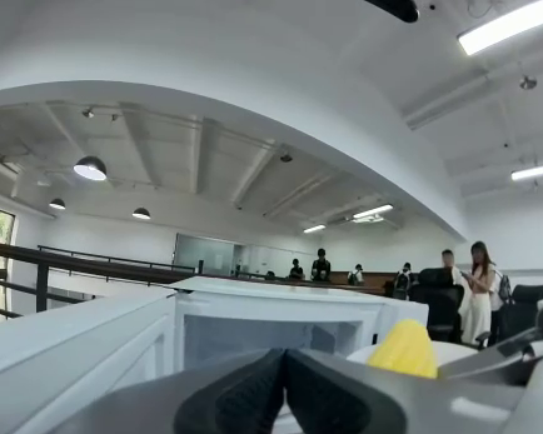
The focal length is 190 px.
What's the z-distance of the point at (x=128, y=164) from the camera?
Around 386.7 centimeters

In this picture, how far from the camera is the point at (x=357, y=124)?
Around 186.0 centimeters

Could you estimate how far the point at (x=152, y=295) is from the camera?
Around 14.5 centimeters

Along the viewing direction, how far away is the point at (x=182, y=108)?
Around 130.3 centimeters

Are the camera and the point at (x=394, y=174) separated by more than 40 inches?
Yep

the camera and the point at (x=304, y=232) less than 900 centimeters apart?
Yep

